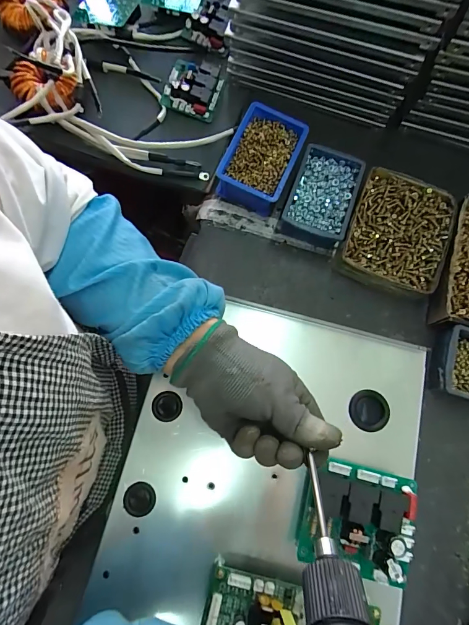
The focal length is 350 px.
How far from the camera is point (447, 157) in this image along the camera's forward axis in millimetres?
628

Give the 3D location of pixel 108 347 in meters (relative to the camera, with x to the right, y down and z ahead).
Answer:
(-0.101, 0.028, 0.283)

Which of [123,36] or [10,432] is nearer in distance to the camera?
[10,432]

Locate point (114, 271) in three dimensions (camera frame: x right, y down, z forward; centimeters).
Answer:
(-9.6, -3.3, 28.1)

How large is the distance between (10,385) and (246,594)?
0.274 meters

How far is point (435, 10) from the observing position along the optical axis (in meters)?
0.446

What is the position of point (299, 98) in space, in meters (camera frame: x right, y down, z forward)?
(0.113, -0.370, 0.608)

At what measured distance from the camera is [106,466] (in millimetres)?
363

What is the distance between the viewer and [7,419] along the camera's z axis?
17.3 cm

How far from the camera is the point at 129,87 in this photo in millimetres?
607

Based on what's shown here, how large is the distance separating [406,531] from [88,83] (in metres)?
0.720

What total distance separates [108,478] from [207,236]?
356 millimetres

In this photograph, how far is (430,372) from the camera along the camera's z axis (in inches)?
19.80

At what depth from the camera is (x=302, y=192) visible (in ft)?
1.742

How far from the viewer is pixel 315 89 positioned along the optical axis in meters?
0.584

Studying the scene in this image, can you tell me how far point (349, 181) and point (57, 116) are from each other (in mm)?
460

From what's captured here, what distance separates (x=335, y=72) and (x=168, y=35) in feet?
0.982

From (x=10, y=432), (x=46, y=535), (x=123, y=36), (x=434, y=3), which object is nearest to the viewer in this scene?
(x=10, y=432)

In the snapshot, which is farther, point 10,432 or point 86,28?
point 86,28

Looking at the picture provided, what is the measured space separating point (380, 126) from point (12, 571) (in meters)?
0.719

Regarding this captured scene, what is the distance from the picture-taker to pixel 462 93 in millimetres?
535

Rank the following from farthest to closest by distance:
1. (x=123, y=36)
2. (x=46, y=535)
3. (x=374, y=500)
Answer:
(x=123, y=36), (x=374, y=500), (x=46, y=535)
